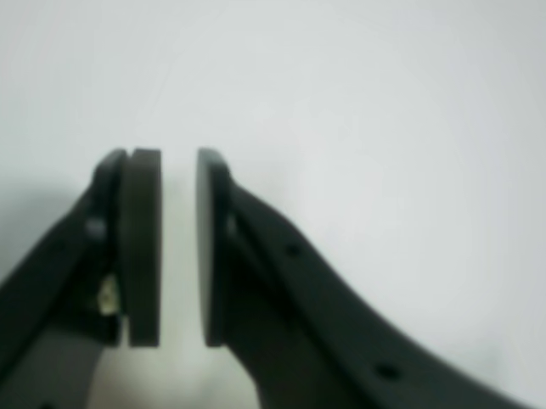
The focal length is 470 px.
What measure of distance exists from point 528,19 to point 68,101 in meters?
0.231

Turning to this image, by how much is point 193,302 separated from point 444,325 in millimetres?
94

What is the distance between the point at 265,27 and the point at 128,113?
0.081 m

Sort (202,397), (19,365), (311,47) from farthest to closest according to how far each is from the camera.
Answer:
1. (311,47)
2. (202,397)
3. (19,365)

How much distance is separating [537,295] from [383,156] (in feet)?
0.257

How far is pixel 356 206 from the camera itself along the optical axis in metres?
0.202

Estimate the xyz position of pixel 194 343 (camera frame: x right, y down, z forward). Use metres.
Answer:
(-0.029, 0.051, 0.167)

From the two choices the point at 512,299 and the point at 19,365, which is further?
the point at 512,299

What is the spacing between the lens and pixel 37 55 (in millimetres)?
199

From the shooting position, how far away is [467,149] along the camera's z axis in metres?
0.225

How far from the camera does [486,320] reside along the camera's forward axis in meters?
0.195

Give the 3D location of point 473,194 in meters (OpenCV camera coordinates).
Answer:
(0.081, -0.004, 0.216)

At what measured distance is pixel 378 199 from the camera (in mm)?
206

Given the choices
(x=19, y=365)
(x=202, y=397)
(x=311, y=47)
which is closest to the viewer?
(x=19, y=365)

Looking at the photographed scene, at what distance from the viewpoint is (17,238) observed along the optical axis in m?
0.166

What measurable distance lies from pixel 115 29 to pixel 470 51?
171 millimetres

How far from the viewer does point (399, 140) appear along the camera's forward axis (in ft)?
0.720

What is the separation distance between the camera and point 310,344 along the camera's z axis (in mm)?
66

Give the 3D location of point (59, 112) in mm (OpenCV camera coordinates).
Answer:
(-93, -41, 190)

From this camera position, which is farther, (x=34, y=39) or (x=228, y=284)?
(x=34, y=39)

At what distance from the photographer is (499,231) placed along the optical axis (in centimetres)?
21.2

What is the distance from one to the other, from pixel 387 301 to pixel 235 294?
0.110m
